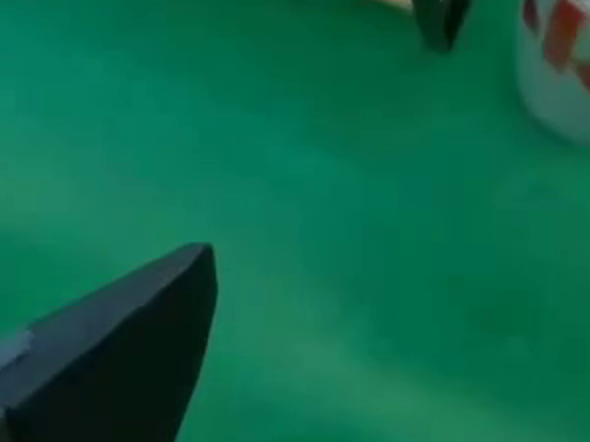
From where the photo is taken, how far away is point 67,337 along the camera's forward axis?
0.078 meters

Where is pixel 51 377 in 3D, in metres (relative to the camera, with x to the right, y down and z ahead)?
(-0.024, 0.015, 0.070)

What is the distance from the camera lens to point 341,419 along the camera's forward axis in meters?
0.271

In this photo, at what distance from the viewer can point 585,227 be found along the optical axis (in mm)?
247

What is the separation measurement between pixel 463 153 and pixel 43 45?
8.30 inches

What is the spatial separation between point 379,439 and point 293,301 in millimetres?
66

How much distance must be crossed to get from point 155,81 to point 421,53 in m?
0.124

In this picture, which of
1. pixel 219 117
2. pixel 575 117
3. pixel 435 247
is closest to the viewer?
pixel 575 117

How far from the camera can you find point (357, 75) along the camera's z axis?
28.2 cm

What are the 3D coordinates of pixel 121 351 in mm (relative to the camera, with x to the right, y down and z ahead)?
(-20, 15, 82)

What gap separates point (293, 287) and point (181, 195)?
0.067 meters

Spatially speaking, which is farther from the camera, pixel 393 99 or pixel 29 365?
pixel 393 99

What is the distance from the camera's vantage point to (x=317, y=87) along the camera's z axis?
0.944 feet

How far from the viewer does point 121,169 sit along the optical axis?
1.026 ft

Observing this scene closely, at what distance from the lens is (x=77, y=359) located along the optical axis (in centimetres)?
7.3

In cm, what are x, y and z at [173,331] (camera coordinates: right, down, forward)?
(-1.6, 1.5, 9.5)

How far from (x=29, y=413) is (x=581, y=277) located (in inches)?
8.87

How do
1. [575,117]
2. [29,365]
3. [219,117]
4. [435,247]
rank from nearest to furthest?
[29,365] → [575,117] → [435,247] → [219,117]

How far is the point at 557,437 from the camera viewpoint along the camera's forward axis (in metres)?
0.244

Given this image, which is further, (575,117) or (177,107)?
(177,107)

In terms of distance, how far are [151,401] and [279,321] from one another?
0.637 feet

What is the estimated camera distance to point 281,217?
28.7 cm

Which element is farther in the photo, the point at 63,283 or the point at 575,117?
the point at 63,283
